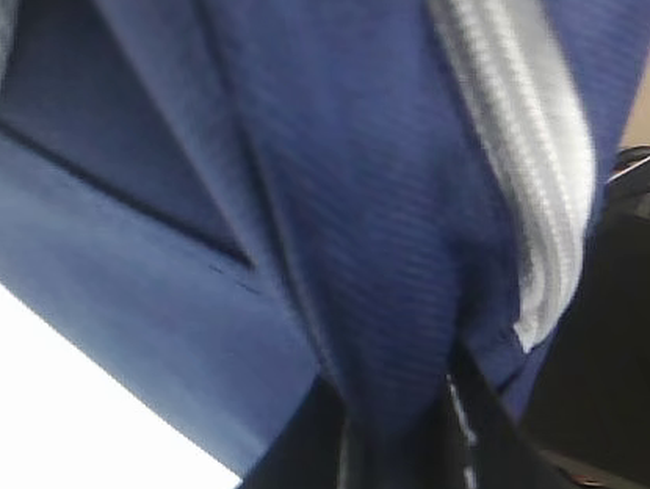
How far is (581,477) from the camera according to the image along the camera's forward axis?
2.433 ft

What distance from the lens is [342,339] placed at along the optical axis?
90mm

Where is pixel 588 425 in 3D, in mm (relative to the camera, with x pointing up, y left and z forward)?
(-169, -246, 719)

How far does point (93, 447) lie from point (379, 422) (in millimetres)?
230

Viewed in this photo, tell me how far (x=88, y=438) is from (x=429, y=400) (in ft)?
0.751

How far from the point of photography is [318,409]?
96mm

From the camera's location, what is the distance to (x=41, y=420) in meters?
0.298

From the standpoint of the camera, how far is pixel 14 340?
297 mm

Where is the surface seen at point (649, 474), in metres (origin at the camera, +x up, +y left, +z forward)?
(-0.203, -0.287, 0.680)

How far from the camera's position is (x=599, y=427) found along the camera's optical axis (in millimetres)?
714

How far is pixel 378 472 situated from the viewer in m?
0.098

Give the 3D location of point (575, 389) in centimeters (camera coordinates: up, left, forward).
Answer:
(-13.7, -23.8, 72.7)

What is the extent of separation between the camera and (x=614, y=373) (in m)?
0.715

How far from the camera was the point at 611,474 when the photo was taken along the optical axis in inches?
27.61
